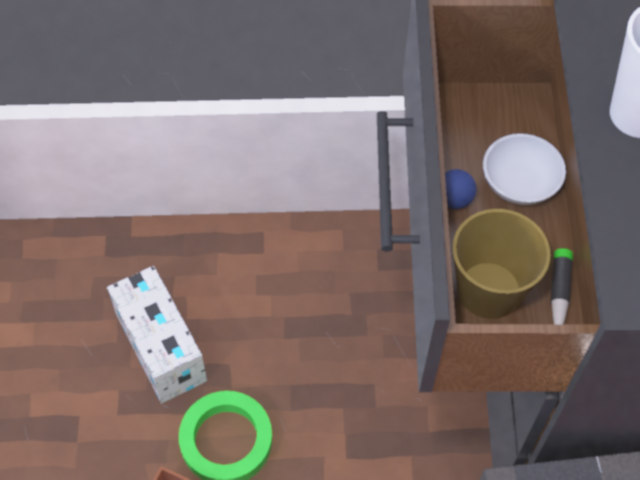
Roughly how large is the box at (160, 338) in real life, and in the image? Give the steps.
Physical span ≈ 15.7 cm
Opposite edges: (129, 277), (187, 390)
Span in pixels = √((187 − 129)² + (390 − 277)²) = 127 px
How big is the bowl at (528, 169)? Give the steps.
Physical span ≈ 7.9 cm
Opposite edges: (484, 169), (564, 169)
Span in pixels = 564 − 484 = 80 px
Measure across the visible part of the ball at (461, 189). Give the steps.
Physical span ≈ 3.7 cm
Opposite edges: (461, 170), (461, 208)
Span in pixels = 208 − 170 = 38 px
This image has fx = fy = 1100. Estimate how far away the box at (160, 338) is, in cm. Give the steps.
Distance from the camera = focal length × physical span ÷ span in pixels = 1100 × 15.7 ÷ 127 = 136.0 cm
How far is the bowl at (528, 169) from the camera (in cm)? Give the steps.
Distance from the camera = focal length × physical span ÷ span in pixels = 1100 × 7.9 ÷ 80 = 108.6 cm
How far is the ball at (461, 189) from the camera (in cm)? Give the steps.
Distance from the camera = focal length × physical span ÷ span in pixels = 1100 × 3.7 ÷ 38 = 107.1 cm
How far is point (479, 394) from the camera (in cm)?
136.4
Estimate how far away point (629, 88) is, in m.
0.900
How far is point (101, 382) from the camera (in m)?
1.368
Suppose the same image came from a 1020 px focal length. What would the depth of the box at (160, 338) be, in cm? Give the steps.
Distance from the camera = focal length × physical span ÷ span in pixels = 1020 × 15.7 ÷ 127 = 126.1 cm
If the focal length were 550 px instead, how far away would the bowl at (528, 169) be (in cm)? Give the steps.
Distance from the camera = focal length × physical span ÷ span in pixels = 550 × 7.9 ÷ 80 = 54.3 cm
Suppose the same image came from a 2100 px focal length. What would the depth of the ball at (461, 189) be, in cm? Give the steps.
Distance from the camera = focal length × physical span ÷ span in pixels = 2100 × 3.7 ÷ 38 = 204.5 cm
